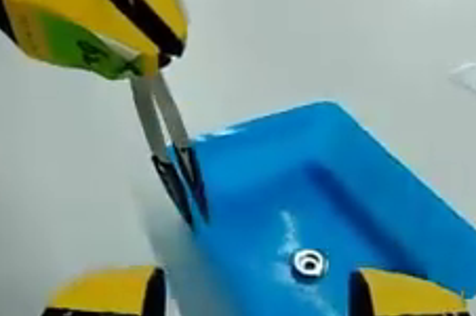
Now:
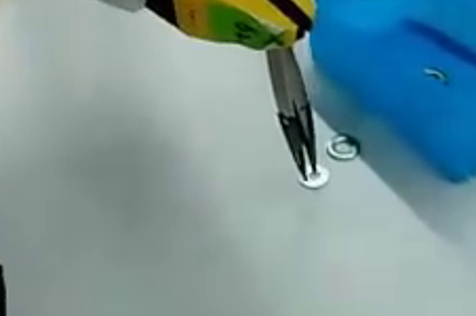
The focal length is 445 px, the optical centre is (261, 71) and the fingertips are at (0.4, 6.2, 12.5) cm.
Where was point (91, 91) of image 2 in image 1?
out of view
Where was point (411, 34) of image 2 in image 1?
[308, 186]
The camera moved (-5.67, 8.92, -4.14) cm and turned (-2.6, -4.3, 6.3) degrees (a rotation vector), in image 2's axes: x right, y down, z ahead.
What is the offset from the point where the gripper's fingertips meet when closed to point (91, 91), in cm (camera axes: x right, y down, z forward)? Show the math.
Match in image 1: out of view, so can't triangulate
Depth by eye ~ 33.6 cm
Right of the camera ~ -13.5 cm
Down from the camera ~ 1.6 cm
From the fingertips = (right, down, depth) - fingertips = (-13.5, 1.6, 33.6) - (0.4, 6.2, 12.5) = (-13.9, -4.6, 21.1) cm
Between the fingers? no
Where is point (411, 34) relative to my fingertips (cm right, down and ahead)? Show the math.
Match in image 1: (308, 186)
Lens distortion: small
Corrected for the turn = (308, 186) rotated by (2.6, 4.3, -6.3) degrees = (353, 158)
Disparity in y = 158 - 34 = 124 px
Pixels from centre = 158 - 71 = 87 px
Depth = (focal length * move down - pixels from centre * move ahead) / disparity = (445 * 8.92 - 87 * (-4.14)) / 124 = (3969.4 - (-360.18)) / 124 = 4329.58 / 124 = 34.9 cm
Right of the camera ~ 12.3 cm
Down from the camera ~ -3.0 cm
From the fingertips = (right, down, depth) - fingertips = (12.3, -3.0, 34.9) - (0.4, 6.2, 12.5) = (11.9, -9.2, 22.4) cm
Between the fingers? no
